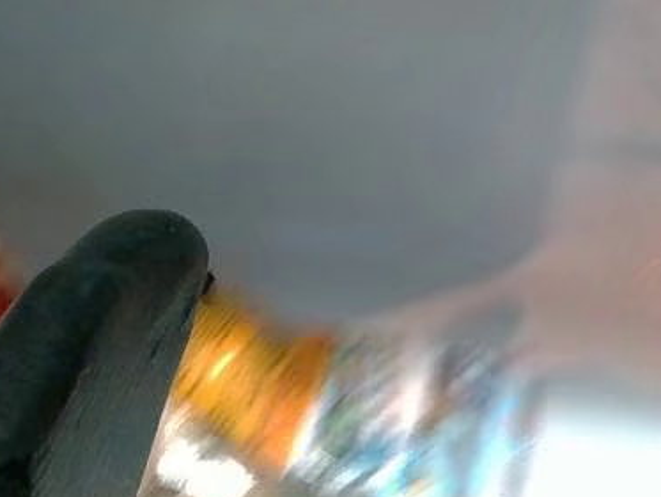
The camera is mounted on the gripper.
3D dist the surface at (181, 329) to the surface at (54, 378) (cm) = 3.6
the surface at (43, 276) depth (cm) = 7.8
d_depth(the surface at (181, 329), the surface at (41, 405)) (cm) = 3.8
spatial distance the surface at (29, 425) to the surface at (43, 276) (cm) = 2.2
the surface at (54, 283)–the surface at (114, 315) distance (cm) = 0.8
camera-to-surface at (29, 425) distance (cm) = 6.1
